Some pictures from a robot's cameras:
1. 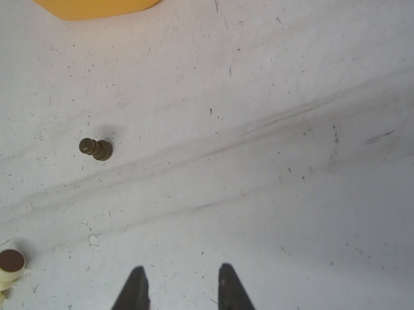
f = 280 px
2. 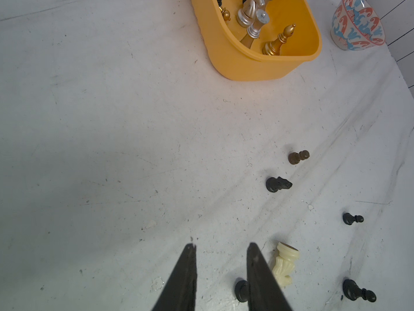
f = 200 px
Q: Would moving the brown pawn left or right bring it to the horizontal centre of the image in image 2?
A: Left
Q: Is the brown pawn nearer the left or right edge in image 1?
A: Left
